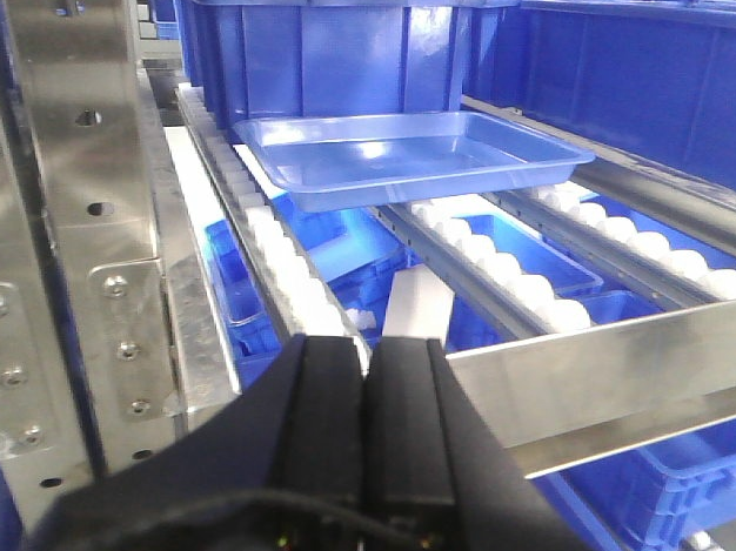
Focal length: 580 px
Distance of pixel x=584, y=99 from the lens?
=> approx. 779mm
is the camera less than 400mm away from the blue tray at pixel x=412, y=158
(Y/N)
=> N
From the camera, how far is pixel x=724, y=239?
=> approx. 556mm
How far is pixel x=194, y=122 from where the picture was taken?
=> approx. 721mm
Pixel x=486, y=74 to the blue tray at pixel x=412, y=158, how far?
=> approx. 319mm
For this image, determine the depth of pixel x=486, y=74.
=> approx. 890mm
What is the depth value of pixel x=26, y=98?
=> approx. 255mm
